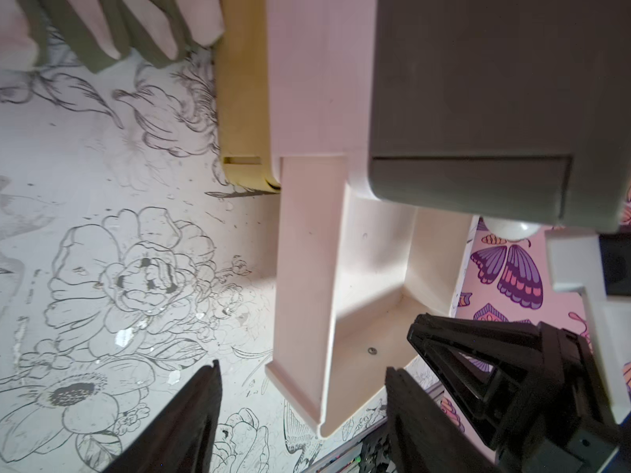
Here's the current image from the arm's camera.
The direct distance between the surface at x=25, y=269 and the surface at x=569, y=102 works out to 248 millimetres.
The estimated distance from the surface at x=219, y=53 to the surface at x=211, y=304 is 185 millimetres.
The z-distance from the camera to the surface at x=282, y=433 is 330 millimetres.
